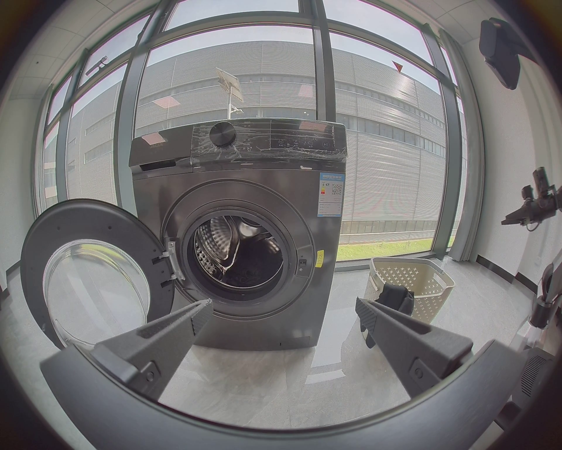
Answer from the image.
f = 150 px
Guess how far the surface at [397, 221] is from the lens. Use mm. Roughly is fine. Digits only.

1147

For the surface at [242, 180] and the surface at [253, 336], whose distance to the camera is larger?

surface at [253, 336]

please estimate depth for the surface at [274, 90]
Use mm. Roughly is fine. Digits only.

803

Estimate the distance between the camera and the surface at [404, 214]. Use mm. Roughly is fine. Digits only.

1122

Not the pixel distance, the real one: how far is the surface at [253, 336] from the surface at [397, 221] (mm)? Roughly is fine. Digits only.

1392

